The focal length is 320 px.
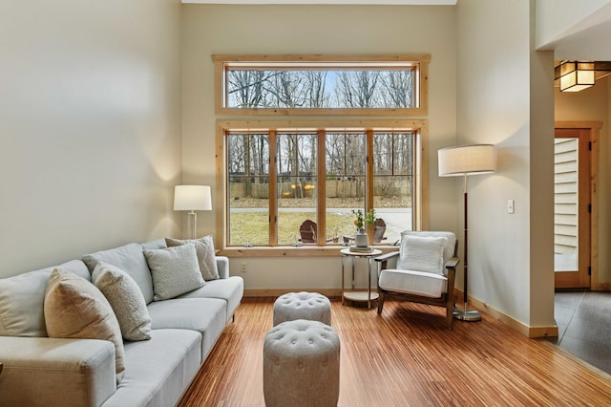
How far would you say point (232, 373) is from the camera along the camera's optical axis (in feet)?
7.46

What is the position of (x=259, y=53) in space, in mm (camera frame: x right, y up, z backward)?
(-605, 1966, -4145)

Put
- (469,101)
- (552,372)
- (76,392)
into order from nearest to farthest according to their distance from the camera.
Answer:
1. (76,392)
2. (552,372)
3. (469,101)

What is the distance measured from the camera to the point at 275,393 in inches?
66.7

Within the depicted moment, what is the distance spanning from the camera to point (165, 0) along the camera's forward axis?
3.68m

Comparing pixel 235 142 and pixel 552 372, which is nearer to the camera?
pixel 552 372

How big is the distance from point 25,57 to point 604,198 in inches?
244

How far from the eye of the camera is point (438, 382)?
2.15 metres

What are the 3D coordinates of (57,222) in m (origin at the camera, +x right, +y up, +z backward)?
(-1.60, -0.12, -2.05)

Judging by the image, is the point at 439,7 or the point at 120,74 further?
the point at 439,7

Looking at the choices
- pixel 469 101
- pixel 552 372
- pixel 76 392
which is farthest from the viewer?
pixel 469 101

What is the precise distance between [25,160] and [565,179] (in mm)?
5806

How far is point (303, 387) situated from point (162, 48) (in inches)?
147

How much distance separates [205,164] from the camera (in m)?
4.17

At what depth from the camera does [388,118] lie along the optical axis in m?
4.18

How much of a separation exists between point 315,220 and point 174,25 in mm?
3031

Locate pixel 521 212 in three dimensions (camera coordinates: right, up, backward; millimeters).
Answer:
(2027, -85, -2971)

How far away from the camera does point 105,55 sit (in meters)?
2.56

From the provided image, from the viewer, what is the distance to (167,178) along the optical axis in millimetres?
3738

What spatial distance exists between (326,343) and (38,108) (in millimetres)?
2187

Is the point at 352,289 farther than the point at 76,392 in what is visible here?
Yes

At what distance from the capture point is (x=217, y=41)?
13.6 feet

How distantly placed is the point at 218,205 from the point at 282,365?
2800mm
